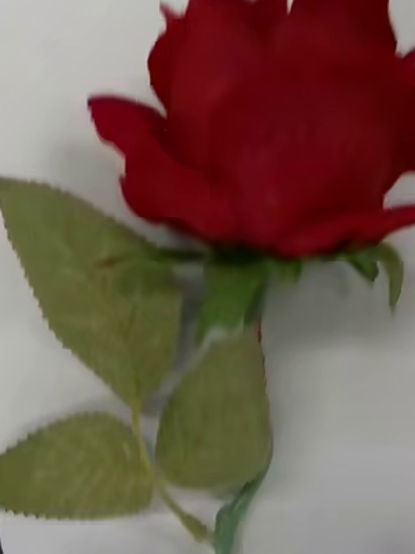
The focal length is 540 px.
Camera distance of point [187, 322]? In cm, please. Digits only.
17.1

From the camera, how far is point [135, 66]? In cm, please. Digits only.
17.6

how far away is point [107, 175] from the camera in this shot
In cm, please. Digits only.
17.5

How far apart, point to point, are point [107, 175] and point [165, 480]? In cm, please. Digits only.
9.8

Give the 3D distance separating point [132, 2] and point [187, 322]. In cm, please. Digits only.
10.8

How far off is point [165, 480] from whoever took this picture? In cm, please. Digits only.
16.8

